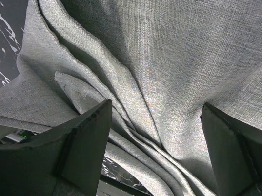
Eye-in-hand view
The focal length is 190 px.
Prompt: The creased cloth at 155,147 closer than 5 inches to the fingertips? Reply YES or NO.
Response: YES

